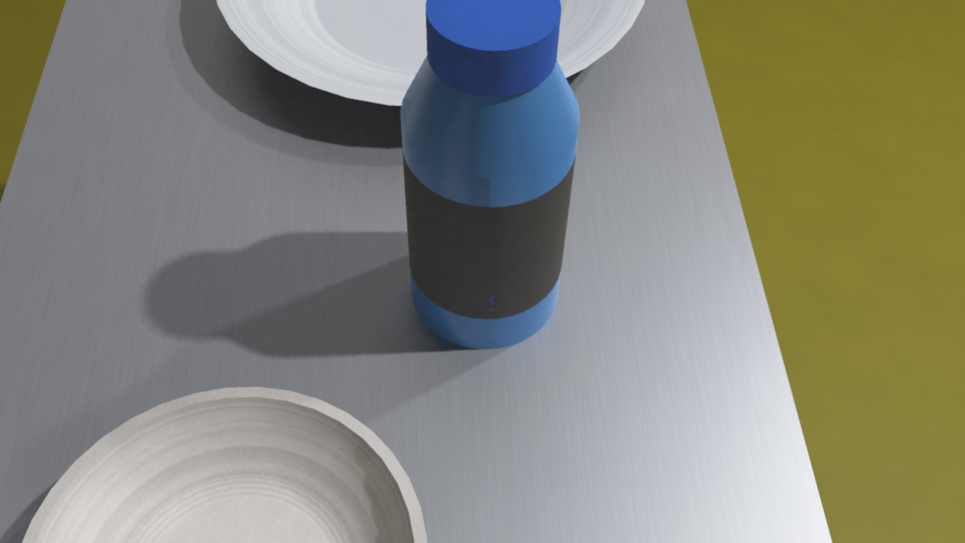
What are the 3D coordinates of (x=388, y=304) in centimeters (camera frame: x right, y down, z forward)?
(-2.8, 1.0, 30.3)

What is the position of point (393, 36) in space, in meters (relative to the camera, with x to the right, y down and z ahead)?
(-0.032, -0.085, 0.372)

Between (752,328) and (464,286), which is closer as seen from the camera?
(464,286)

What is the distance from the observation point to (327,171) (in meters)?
0.336

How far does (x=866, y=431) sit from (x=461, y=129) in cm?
69.2

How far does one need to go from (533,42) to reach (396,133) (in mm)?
134

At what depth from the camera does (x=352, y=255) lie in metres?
0.314

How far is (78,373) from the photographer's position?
0.940 ft

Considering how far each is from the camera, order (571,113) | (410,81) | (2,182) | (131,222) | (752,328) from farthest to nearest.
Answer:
1. (2,182)
2. (410,81)
3. (131,222)
4. (752,328)
5. (571,113)

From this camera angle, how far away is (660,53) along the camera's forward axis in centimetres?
37.5

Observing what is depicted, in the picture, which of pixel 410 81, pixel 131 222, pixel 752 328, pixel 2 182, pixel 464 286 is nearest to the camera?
pixel 464 286

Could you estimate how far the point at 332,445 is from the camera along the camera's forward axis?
25.8 centimetres

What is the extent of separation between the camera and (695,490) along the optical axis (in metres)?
0.268

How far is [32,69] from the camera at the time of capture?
3.534ft

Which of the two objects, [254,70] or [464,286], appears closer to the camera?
[464,286]

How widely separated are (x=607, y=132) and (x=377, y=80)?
0.262 ft

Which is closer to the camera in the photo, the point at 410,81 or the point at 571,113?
the point at 571,113

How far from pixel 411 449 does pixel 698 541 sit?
0.078m

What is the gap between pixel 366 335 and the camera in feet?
0.971

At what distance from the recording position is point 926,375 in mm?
861

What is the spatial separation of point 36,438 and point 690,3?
1021 millimetres

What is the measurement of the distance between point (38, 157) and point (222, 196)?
0.065 metres

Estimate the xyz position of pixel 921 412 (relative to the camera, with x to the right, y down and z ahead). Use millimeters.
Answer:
(360, 115, 840)
